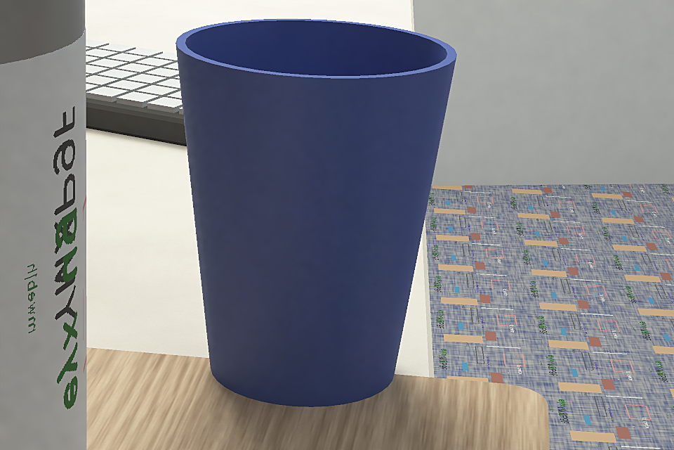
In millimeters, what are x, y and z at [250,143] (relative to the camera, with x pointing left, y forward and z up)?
(26, 481, 25)

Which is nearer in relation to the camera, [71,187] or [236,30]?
[71,187]

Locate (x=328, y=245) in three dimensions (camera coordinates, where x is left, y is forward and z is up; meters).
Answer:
(0.003, 0.491, -0.006)

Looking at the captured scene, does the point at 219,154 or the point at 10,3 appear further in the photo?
the point at 219,154

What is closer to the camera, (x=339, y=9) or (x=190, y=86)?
(x=190, y=86)

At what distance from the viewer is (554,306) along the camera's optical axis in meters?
3.265

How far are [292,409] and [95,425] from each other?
0.208ft

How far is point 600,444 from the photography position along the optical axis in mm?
2662

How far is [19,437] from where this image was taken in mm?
299

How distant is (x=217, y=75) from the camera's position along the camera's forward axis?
478 mm

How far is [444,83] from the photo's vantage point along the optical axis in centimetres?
49.5

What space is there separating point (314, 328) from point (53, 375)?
20.4 cm

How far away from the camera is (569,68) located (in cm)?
401.5

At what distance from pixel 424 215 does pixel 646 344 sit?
2651 millimetres

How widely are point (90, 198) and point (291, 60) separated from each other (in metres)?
0.198

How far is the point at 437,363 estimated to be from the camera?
2957 millimetres

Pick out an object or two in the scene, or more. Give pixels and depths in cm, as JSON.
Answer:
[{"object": "cup", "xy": [309, 197], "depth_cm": 48.3}]

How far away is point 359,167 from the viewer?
1.581ft
